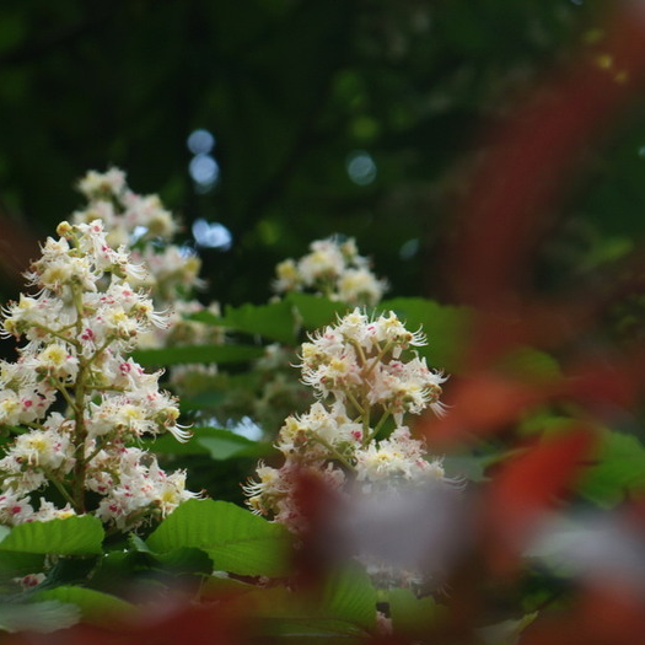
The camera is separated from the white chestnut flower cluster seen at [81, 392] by 1.134 metres.
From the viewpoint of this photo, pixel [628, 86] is 0.597 metres away.
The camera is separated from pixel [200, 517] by 0.963 metres.
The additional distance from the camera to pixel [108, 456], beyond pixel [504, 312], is 0.526 metres.
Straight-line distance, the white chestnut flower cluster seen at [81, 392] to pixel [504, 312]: 0.558 metres.
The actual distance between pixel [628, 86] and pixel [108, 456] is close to 0.575 metres.
